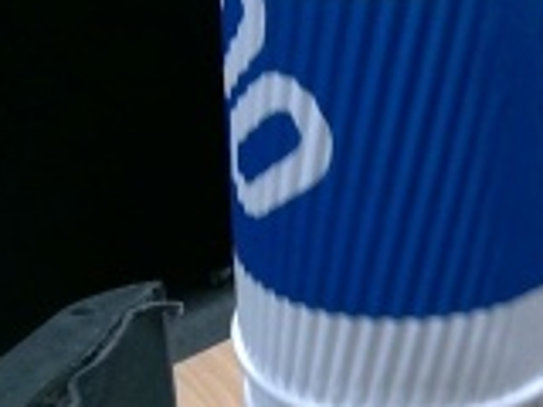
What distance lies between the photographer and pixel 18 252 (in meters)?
1.357

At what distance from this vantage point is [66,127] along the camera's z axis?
4.386 feet

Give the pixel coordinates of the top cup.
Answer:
(398,117)

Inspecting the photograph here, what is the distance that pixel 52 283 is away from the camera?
55.25 inches

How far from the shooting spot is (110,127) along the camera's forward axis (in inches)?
54.21

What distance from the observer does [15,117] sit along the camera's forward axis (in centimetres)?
128.9
